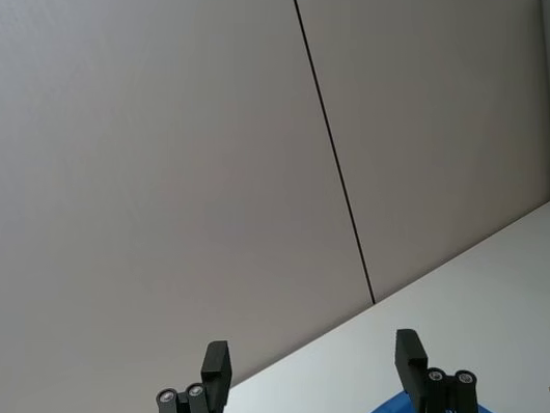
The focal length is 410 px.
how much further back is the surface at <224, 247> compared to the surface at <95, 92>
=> 0.081 m.
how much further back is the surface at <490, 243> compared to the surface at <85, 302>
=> 0.221 m.
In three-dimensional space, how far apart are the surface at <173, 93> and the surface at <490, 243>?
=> 0.552 m.
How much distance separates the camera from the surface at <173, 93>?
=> 0.456 m.
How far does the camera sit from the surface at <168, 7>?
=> 0.441 m.
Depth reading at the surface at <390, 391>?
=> 0.439 m.
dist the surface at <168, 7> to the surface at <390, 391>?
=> 0.480 m.
